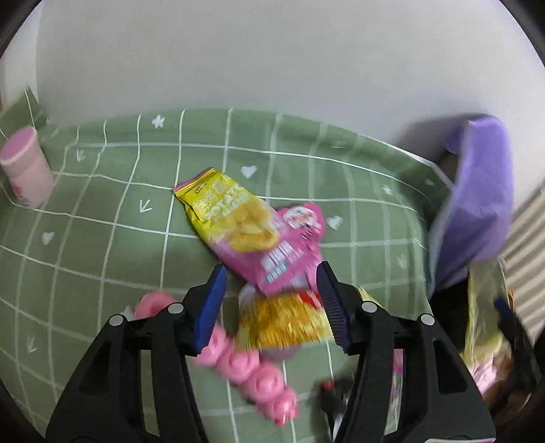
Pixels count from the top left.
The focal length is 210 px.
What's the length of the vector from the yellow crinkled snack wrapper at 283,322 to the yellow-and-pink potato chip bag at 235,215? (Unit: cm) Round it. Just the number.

9

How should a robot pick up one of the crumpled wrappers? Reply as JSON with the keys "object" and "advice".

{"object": "crumpled wrapper", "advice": "Pinch a raised fold gently and lift slowly, taking care not to grab the fabric underneath."}

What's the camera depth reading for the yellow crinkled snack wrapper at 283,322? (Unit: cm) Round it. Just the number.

13

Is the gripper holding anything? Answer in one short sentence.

No, its two dark jaws are open and don't appear to be gripping anything.

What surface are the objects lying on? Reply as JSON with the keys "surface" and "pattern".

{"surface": "green-grey fabric, like a bed cover", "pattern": "pale stripes with small flowers"}

